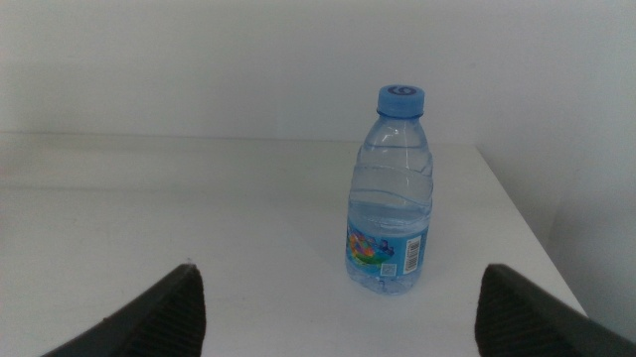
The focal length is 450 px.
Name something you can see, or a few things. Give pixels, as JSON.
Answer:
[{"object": "water bottle", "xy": [390, 199]}]

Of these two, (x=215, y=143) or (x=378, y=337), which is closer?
(x=378, y=337)

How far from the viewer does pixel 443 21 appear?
56.4 centimetres

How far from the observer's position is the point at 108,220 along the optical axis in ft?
1.495

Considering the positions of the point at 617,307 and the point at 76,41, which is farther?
the point at 76,41

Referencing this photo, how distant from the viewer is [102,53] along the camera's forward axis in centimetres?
59.3

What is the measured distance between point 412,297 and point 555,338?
11.97 inches

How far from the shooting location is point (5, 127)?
649mm

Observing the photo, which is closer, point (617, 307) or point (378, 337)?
point (378, 337)

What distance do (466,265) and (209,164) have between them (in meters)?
0.335

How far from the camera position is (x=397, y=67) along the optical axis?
596 millimetres

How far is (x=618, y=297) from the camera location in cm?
52.6

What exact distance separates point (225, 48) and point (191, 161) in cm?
15.4

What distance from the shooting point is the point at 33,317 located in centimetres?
34.0

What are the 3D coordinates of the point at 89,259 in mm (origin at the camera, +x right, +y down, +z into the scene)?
(-203, 73, 403)

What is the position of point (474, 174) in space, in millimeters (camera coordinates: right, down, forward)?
(203, -5, 585)

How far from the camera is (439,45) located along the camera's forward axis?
1.902ft

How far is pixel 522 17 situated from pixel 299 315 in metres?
0.457
